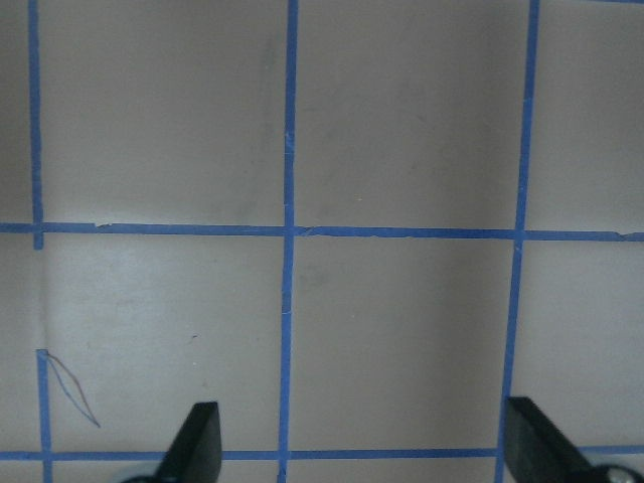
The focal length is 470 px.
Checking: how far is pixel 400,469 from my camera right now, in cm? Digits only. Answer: 50.9
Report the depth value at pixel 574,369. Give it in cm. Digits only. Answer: 50.7
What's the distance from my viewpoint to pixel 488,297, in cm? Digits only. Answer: 49.2
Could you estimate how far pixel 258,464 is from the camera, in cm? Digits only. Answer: 50.0
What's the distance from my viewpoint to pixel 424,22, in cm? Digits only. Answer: 45.6
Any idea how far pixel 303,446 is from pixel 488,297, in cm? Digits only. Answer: 25.2
